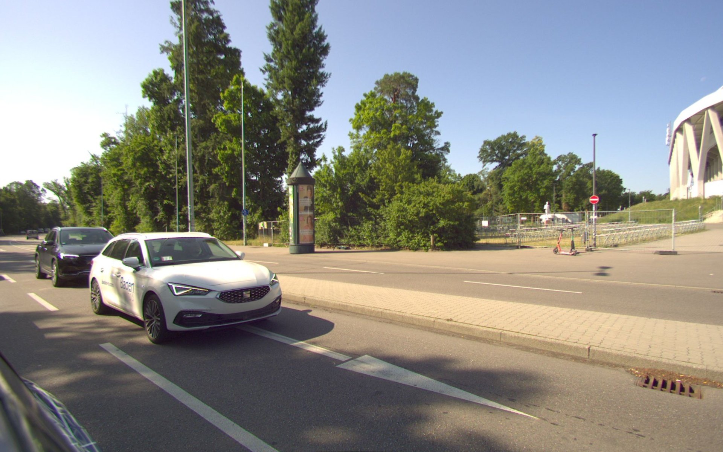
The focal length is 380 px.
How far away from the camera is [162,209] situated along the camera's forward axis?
4686 cm

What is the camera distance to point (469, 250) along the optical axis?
851 inches

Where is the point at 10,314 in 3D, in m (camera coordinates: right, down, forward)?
(-6.26, 1.58, 6.80)

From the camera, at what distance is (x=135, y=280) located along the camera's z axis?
5.32 meters

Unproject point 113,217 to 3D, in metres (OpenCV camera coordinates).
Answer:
(-40.77, -1.23, 63.08)

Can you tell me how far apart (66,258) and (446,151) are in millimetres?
44060

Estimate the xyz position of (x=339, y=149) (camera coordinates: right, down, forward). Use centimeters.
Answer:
(-115, -512, 2630)

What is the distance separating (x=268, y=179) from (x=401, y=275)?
92.7 feet

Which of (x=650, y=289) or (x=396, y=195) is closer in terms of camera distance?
(x=650, y=289)

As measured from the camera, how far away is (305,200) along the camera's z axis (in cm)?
2214

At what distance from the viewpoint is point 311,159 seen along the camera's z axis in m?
34.4

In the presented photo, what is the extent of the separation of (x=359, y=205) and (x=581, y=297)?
1756 centimetres

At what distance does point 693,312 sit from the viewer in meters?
6.60

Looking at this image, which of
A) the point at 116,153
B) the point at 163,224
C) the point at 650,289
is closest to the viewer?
the point at 650,289

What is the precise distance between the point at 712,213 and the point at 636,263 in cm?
5696

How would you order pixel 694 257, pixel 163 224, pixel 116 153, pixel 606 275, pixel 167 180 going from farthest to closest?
pixel 116 153
pixel 163 224
pixel 167 180
pixel 694 257
pixel 606 275

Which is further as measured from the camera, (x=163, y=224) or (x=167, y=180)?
(x=163, y=224)

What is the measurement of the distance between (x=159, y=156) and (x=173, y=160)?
7.18 metres

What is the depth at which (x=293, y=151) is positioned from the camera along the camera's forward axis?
33923 millimetres

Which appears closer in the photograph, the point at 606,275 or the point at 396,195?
the point at 606,275

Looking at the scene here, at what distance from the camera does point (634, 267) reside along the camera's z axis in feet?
44.6

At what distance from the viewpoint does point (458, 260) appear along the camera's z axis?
56.2 feet

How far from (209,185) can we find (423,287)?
3659 cm
